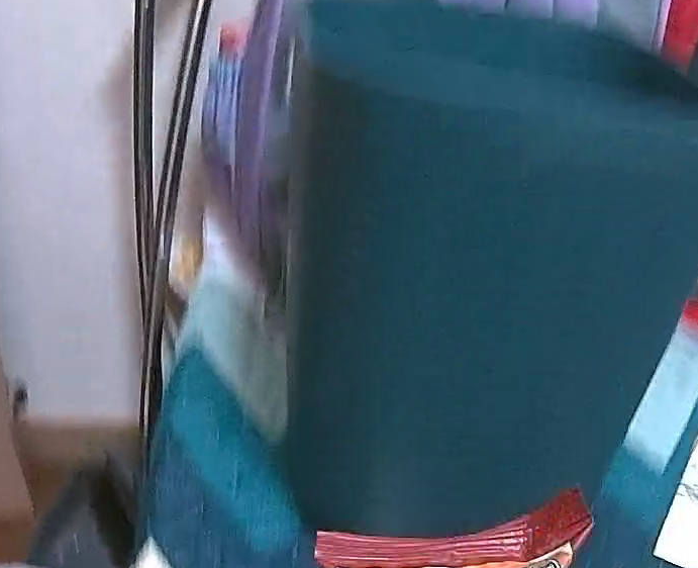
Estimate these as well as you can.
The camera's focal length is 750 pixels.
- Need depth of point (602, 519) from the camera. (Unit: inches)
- It's roughly 18.9in from the lens.
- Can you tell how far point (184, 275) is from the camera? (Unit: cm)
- Close to 78.0cm.
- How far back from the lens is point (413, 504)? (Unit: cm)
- Somewhere near 41.5cm.
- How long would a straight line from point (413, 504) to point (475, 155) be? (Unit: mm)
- About 213mm apart.
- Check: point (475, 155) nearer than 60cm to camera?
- yes
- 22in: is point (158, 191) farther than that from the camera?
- yes
